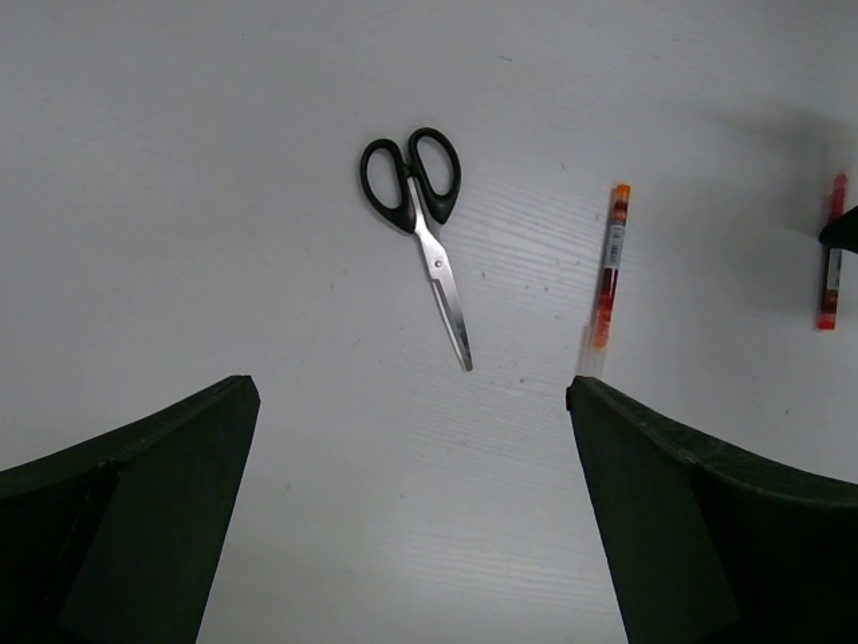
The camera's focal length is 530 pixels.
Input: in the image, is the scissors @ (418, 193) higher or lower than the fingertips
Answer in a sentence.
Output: In the image, the scissors @ (418, 193) appears higher than the fingertips.
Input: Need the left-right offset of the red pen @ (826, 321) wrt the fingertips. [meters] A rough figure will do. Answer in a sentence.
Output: I need to move sideways to line up with the red pen @ (826, 321), and the move is 0.29 meters right.
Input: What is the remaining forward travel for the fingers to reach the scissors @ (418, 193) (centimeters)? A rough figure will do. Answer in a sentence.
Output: For the fingertips to be even with the scissors @ (418, 193), the arm must advance 20 centimeters.
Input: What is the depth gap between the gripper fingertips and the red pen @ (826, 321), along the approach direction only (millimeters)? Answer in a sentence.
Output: Depth-wise, along the approach, the red pen @ (826, 321) lies in front of the fingers by 156 millimeters.
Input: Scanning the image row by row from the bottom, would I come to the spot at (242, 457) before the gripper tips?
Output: Yes.
